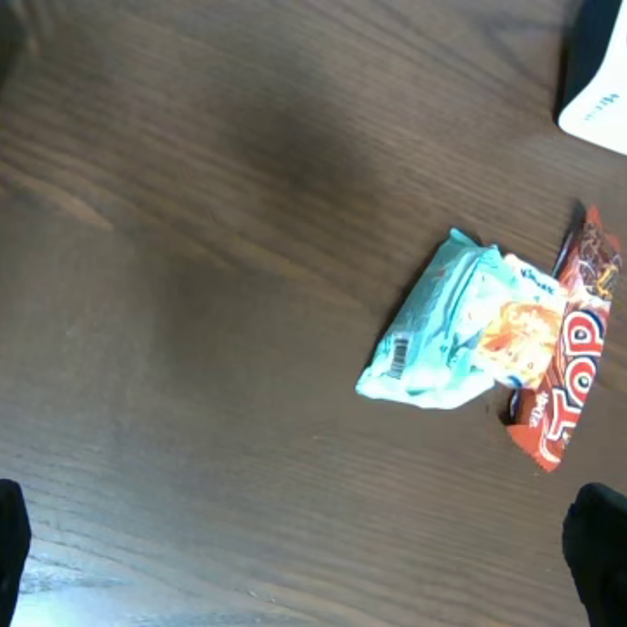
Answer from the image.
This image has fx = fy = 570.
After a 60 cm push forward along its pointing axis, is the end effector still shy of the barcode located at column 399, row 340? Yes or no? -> no
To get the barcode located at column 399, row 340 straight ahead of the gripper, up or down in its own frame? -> down
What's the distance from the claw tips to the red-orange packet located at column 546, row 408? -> about 30.2 cm
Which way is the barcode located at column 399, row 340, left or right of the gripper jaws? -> right
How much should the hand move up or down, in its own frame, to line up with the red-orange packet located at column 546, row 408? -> down by 13.5 cm
